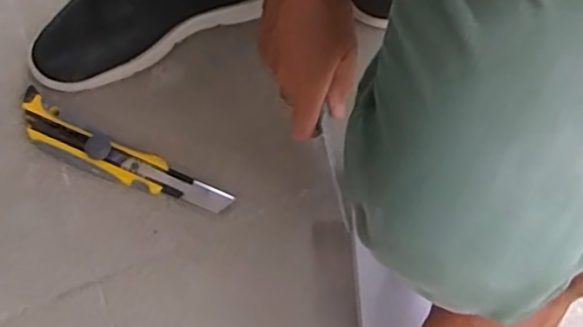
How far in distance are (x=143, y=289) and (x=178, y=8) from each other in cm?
23.3

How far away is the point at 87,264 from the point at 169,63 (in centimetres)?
19.0

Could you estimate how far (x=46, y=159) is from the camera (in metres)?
0.535

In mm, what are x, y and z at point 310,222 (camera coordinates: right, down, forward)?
(14, 47, 529)

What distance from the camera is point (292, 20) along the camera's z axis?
18.57 inches

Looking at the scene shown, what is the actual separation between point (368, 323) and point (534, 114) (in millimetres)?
251

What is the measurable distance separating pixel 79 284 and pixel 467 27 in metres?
0.356

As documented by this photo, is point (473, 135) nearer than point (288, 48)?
Yes

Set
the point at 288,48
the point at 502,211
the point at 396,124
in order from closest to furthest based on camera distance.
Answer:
the point at 502,211, the point at 396,124, the point at 288,48

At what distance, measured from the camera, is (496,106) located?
27.9 cm

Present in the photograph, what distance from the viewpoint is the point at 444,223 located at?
0.911 ft

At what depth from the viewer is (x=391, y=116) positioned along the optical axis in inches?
12.16

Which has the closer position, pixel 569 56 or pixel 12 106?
pixel 569 56

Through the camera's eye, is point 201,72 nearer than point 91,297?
No

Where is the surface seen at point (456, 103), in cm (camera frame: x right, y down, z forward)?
(7.1, -2.6, 28.6)

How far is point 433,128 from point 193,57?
0.332m

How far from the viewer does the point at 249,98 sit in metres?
0.566

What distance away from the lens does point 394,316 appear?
0.478 metres

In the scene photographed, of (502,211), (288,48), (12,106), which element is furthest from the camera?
(12,106)

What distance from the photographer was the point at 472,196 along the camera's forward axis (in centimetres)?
27.5

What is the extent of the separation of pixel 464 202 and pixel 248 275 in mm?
272

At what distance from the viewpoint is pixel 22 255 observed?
502 millimetres

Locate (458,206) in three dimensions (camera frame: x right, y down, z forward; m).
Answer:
(0.068, 0.017, 0.277)
